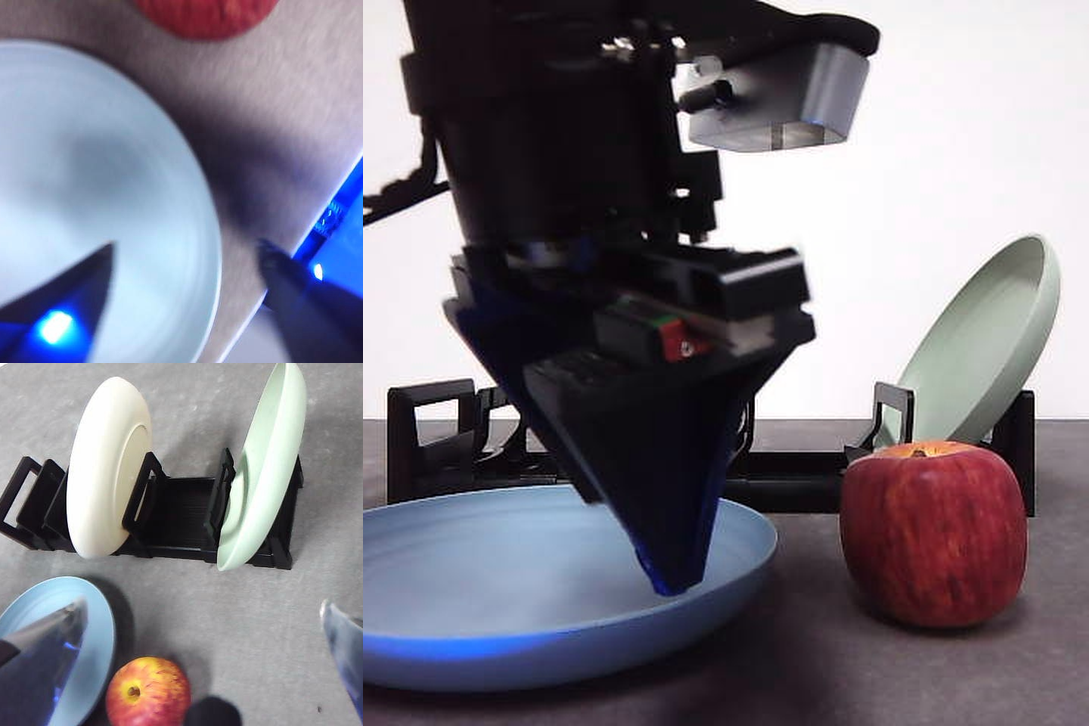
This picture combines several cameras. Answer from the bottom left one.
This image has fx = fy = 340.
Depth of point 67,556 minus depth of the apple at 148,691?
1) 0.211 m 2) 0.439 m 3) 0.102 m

1

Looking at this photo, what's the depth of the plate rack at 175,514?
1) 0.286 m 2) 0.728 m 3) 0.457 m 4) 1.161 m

3

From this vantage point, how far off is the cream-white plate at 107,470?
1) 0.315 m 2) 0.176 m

1

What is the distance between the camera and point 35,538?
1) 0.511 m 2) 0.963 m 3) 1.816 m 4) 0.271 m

1

